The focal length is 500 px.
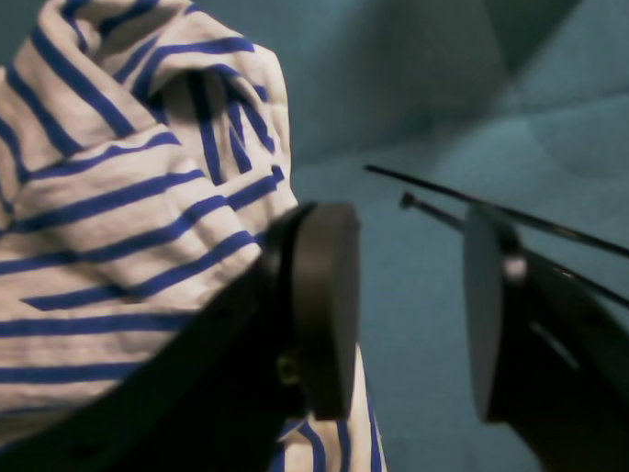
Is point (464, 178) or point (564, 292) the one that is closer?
point (564, 292)

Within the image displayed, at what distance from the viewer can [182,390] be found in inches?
2.70

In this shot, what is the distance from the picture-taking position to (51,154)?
210 mm

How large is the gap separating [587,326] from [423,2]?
193 millimetres

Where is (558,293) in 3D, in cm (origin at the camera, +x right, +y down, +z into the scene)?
(4.1, 1.0, 7.9)

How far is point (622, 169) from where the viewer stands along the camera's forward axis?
20.5cm

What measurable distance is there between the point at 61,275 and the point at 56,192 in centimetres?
3.4

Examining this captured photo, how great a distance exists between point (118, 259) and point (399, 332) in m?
0.113

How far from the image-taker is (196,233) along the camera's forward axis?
201mm

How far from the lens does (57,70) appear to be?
207 millimetres

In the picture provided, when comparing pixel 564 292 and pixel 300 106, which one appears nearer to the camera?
pixel 564 292

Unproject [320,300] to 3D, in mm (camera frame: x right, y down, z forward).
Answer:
(1, 11, 86)

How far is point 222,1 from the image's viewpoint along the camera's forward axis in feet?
0.773

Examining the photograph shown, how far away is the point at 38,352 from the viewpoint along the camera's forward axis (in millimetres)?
207

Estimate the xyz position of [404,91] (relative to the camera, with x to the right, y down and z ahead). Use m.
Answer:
(0.040, -0.063, 0.221)

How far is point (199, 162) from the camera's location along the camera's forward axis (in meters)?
0.221

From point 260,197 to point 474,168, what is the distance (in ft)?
0.300

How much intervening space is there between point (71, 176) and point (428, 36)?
153mm

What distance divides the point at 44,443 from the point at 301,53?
0.197 meters

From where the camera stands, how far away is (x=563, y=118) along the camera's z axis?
21.0 centimetres
